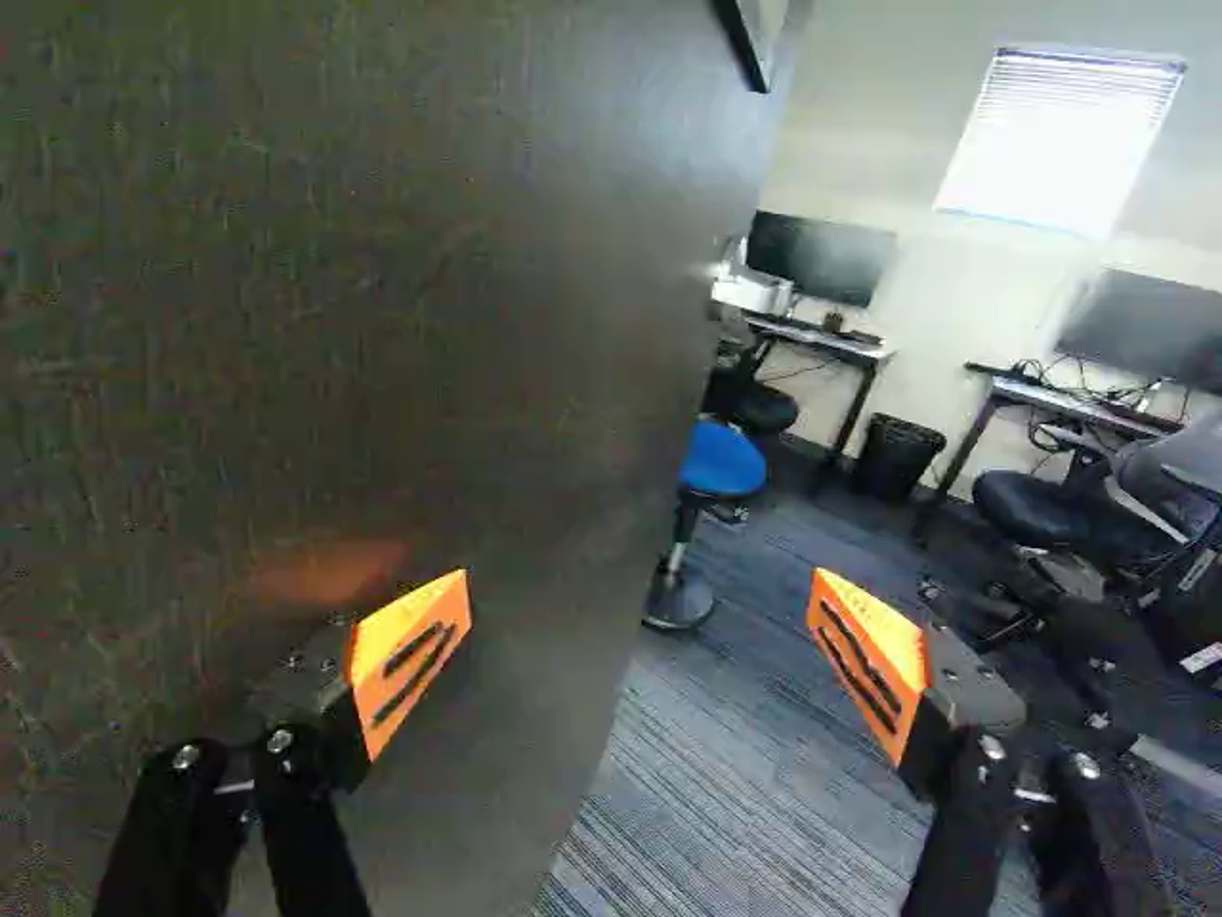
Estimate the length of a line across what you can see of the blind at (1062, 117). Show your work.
Physical size ≈ 68.7 cm
Edge pixels: (1042, 225), (1076, 49)
Size in pixels = √((1076 − 1042)² + (225 − 49)²) = 179 px
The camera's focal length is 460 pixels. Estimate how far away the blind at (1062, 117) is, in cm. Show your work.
Depth = focal length × physical size / size in pixels = 460 × 68.7 / 179 = 176.5 cm
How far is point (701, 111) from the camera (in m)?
0.251
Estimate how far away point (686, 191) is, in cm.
27.3
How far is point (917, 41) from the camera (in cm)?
203.4
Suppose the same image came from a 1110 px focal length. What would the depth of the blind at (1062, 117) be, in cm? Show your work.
Depth = focal length × physical size / size in pixels = 1110 × 68.7 / 179 = 426.0 cm
